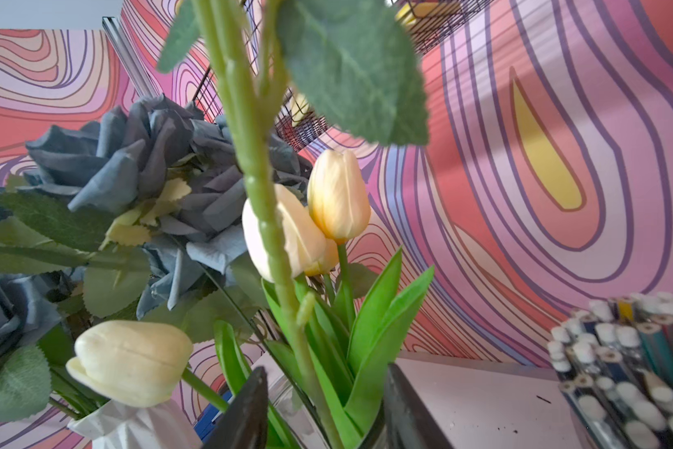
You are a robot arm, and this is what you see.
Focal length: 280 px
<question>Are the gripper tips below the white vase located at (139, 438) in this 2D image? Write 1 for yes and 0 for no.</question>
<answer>0</answer>
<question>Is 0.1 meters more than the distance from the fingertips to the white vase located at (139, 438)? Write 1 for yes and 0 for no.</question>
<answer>0</answer>
